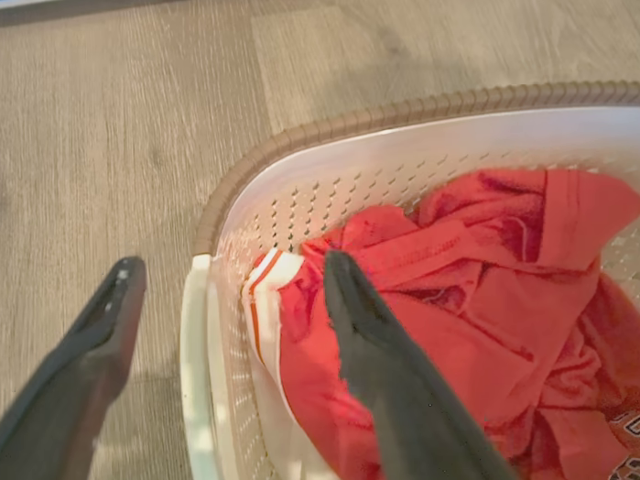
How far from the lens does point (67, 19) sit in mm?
387

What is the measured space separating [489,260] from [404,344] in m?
0.22

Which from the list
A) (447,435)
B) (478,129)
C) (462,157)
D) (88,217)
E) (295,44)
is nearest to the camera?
(447,435)

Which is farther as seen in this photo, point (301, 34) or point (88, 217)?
point (301, 34)

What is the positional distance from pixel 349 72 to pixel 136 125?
196 mm

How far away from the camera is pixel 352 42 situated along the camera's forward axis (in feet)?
1.37

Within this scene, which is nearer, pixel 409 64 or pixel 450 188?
pixel 450 188

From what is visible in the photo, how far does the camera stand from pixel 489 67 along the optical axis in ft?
1.42

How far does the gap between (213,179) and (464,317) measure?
8.34 inches

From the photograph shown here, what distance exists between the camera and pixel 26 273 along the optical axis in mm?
325

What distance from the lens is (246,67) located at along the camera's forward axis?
0.40 meters

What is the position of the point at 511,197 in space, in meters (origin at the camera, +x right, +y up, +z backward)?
(0.116, 0.027, -0.295)

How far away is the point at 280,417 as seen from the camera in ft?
0.87

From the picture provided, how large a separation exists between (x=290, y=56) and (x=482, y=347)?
28.8 cm

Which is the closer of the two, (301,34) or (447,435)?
(447,435)

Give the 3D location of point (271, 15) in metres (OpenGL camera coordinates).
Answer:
(-0.045, 0.215, -0.415)

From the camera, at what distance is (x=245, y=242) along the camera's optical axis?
249 mm

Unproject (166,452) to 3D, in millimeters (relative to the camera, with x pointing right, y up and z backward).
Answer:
(-106, -148, -309)

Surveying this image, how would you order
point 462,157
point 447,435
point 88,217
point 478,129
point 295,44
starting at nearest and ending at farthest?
point 447,435
point 478,129
point 462,157
point 88,217
point 295,44

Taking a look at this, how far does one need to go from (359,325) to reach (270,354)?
0.19m

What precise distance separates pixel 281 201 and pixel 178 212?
139mm

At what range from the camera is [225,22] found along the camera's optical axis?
407mm

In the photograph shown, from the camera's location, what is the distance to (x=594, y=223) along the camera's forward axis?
29.0 cm
